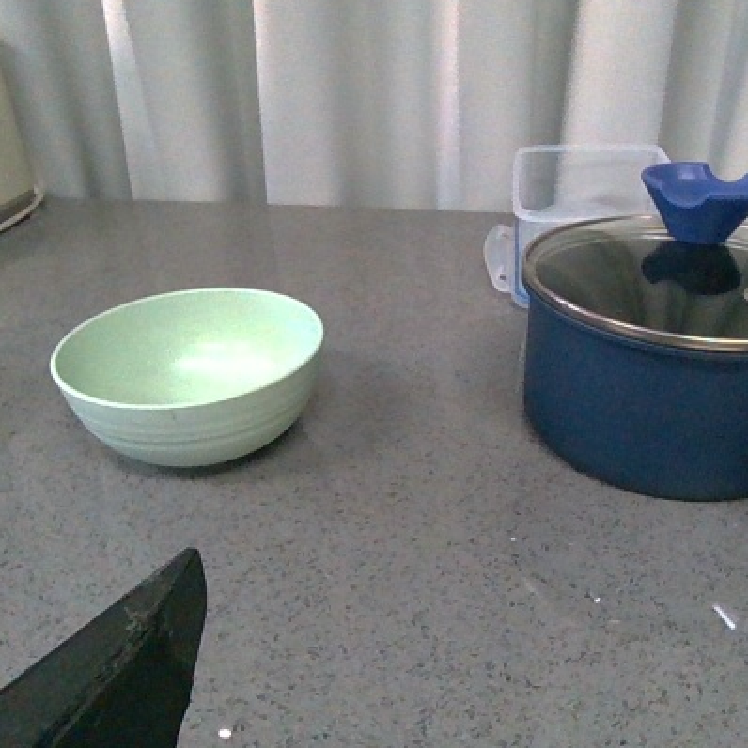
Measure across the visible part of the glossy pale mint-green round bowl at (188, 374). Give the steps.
True size ≈ 11.7 cm
Edge pixels: (61, 392), (317, 366)
Size in the image = sqrt((317 - 61)^2 + (392 - 366)^2) = 257 px
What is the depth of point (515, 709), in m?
0.258
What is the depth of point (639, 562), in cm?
32.1
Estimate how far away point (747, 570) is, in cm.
31.7
